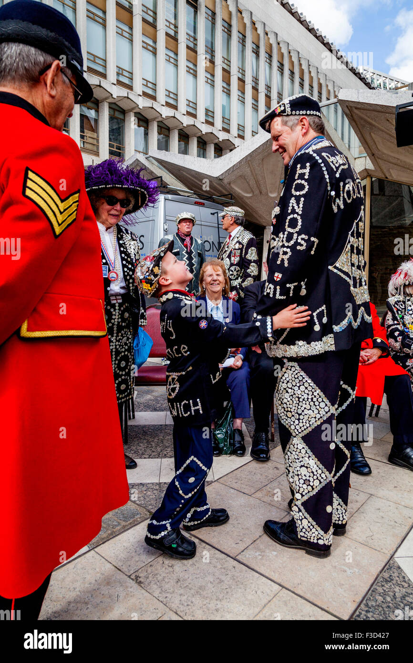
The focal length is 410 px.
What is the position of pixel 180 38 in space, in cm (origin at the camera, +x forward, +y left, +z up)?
(1988, 125, 1428)

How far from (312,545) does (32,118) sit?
2.19 meters

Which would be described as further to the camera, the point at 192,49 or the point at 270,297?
the point at 192,49

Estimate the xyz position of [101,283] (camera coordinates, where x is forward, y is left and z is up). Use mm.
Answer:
(1313, 338, 156)

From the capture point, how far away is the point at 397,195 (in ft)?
31.4

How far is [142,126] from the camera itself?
1888 centimetres

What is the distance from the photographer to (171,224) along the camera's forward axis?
926cm

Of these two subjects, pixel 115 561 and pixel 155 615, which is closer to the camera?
pixel 155 615

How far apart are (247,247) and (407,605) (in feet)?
13.4

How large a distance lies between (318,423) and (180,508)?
831mm

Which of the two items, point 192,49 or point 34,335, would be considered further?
point 192,49

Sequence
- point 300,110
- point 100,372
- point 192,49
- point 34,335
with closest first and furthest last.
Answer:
point 34,335 → point 100,372 → point 300,110 → point 192,49

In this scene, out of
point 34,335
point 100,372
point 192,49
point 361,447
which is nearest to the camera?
point 34,335

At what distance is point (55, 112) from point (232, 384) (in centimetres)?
287

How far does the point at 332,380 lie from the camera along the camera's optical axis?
2.01m

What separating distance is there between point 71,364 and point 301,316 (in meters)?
1.12

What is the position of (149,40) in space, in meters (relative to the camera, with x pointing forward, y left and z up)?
(18.70, 2.60, 13.37)

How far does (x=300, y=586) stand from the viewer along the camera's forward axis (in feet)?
6.15

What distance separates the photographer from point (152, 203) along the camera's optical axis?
3.21 m

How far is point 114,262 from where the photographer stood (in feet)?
10.1

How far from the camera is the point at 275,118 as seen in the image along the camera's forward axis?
2098 mm

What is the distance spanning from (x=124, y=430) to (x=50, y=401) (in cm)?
265

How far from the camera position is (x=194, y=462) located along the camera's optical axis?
83.0 inches
